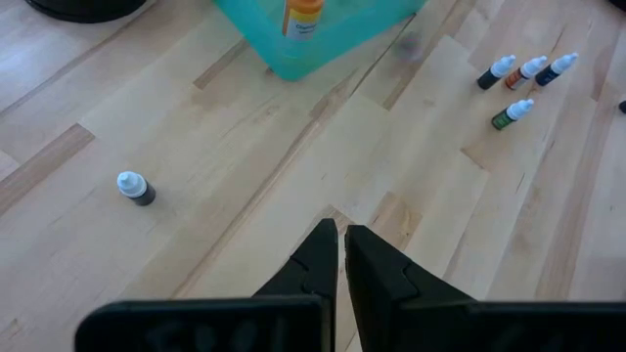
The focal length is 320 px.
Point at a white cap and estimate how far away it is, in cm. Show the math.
Location: (131, 182)
Edge pixels: (132, 171), (132, 197)
Size in pixels = 197 - 171 = 26 px
True size ≈ 2.0 cm
Depth = focal length · true size / size in pixels = 320 · 2.0 / 26 = 24.6 cm
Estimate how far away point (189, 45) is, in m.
0.324
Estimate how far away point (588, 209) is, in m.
0.357
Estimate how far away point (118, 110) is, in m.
0.287
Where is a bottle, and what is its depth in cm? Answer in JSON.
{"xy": [526, 71], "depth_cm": 37.1}
